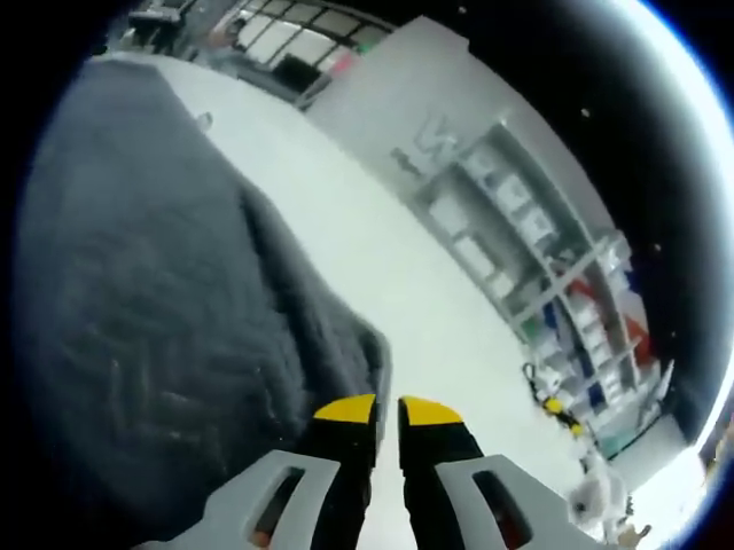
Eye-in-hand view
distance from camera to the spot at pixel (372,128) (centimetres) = 233.2
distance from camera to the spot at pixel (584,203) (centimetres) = 202.3
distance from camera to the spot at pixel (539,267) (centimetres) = 237.2
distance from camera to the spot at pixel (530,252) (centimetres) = 235.7
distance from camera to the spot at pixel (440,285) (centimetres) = 48.9
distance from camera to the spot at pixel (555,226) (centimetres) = 217.8
